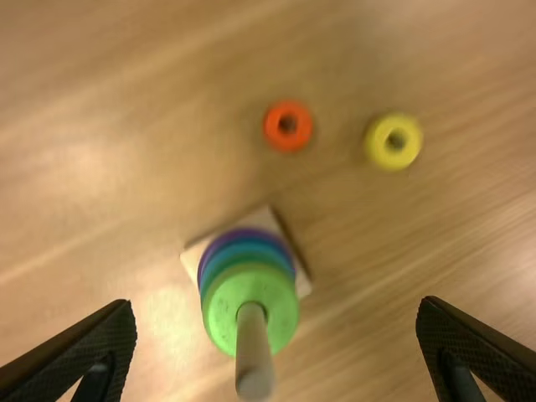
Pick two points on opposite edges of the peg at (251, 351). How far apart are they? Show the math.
Real span ~ 1.3 cm
Edge pixels: (236, 351), (270, 351)
Span in the image = 270 - 236 = 34 px
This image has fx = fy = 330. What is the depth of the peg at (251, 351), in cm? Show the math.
Distance from the camera = focal length * real span / span in the image = 330 * 1.3 / 34 = 12.6 cm
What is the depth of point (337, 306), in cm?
30.0
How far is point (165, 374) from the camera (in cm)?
28.7
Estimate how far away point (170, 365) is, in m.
0.29
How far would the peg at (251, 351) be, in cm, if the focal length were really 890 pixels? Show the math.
Distance from the camera = focal length * real span / span in the image = 890 * 1.3 / 34 = 34.0 cm
